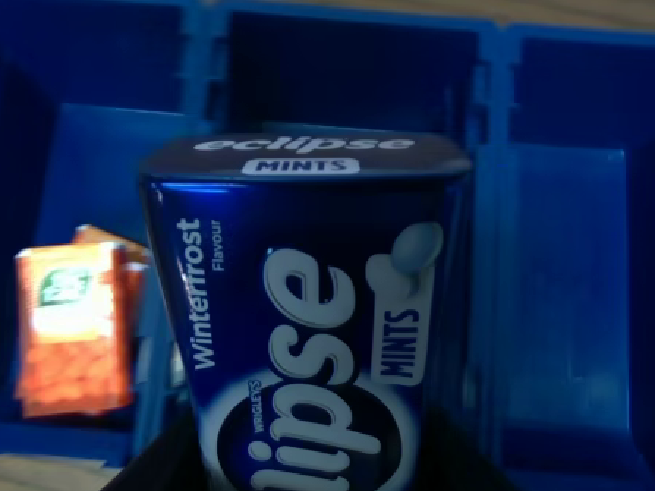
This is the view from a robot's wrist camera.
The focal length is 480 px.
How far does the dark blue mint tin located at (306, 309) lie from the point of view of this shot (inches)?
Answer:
2.3
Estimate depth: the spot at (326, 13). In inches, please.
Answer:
6.5
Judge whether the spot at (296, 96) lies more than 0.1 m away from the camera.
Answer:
Yes.
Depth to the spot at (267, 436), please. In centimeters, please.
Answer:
6.5
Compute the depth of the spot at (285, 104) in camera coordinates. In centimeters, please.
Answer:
21.2
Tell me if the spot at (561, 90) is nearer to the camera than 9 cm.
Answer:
No.
